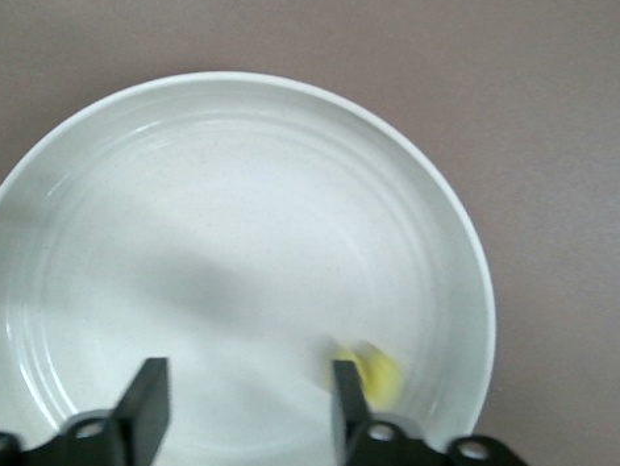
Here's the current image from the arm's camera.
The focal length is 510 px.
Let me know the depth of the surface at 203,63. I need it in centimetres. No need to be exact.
19 cm
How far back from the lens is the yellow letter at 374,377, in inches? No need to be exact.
8 in
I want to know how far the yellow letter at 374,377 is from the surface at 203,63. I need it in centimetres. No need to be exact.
14 cm
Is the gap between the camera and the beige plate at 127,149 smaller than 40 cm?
Yes
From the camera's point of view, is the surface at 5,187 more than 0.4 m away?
No
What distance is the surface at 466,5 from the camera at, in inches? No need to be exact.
8 in
